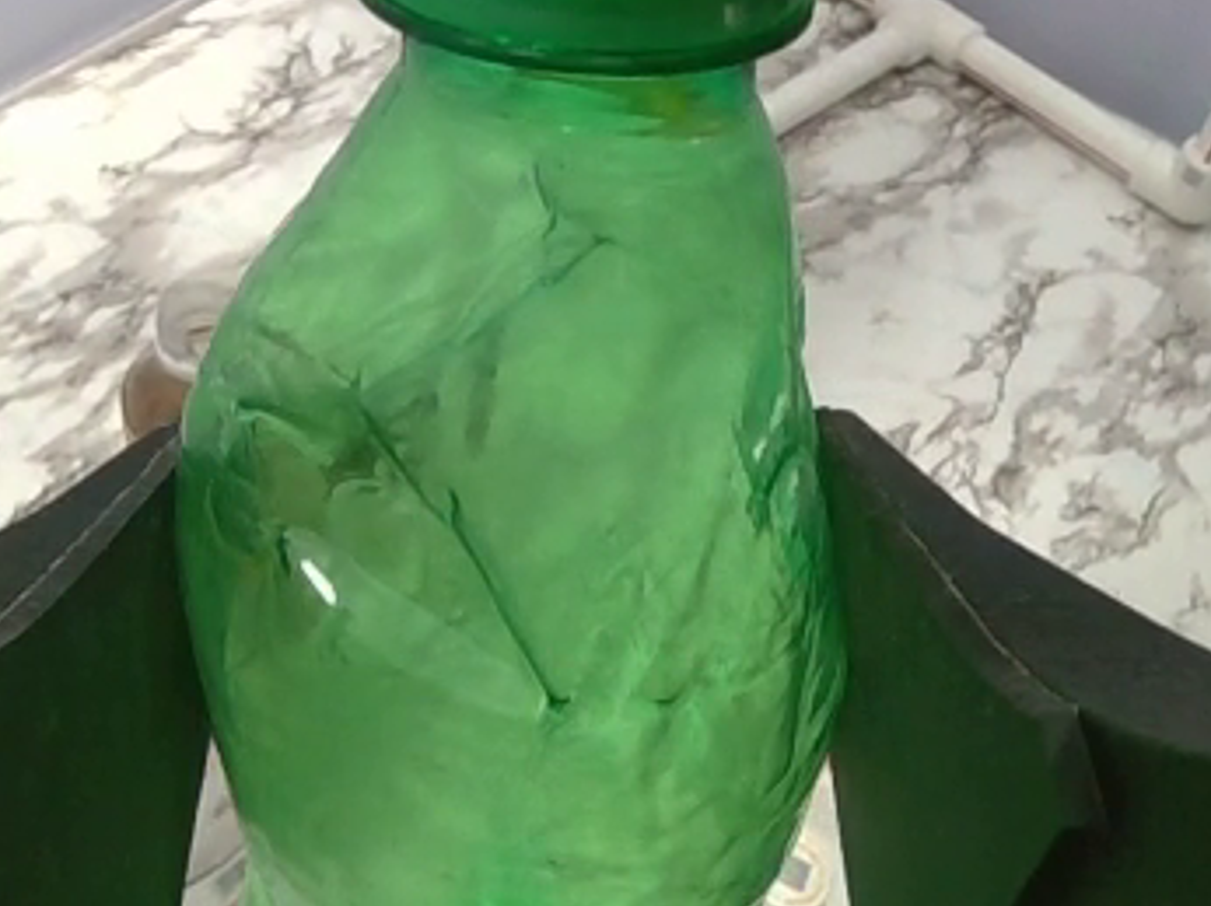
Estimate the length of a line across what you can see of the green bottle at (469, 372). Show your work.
Actual size ≈ 5.1 cm
Edges: (197, 386), (798, 357)
Apparent size = √((798 - 197)² + (386 - 357)²) = 602 px
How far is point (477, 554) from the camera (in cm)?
10.5
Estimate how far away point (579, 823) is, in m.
0.110
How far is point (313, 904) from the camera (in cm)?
12.3
